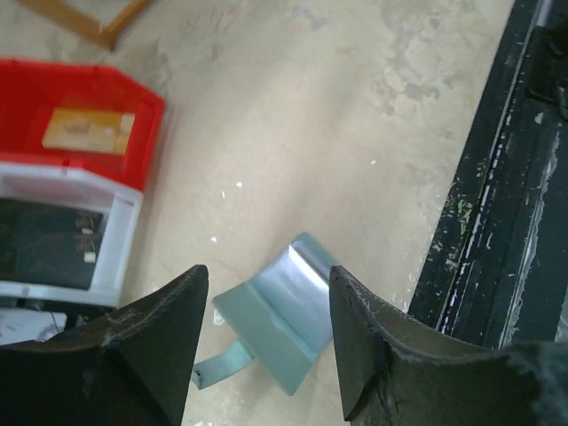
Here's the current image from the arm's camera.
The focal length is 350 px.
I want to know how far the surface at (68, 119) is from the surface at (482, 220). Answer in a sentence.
Going straight from the surface at (68, 119) to the surface at (482, 220) covers 515 mm.

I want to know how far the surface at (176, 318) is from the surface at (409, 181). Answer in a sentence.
Going straight from the surface at (176, 318) to the surface at (409, 181) covers 369 mm.

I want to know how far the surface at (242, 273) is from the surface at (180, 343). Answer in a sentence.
Going straight from the surface at (242, 273) to the surface at (180, 343) covers 270 mm.

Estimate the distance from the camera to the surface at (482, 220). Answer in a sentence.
The depth at the surface at (482, 220) is 402 mm.

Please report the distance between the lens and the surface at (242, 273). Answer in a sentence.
The surface at (242, 273) is at a depth of 378 mm.

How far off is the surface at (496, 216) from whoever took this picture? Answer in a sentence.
The distance between the lens and the surface at (496, 216) is 403 mm.

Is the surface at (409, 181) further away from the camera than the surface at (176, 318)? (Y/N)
Y

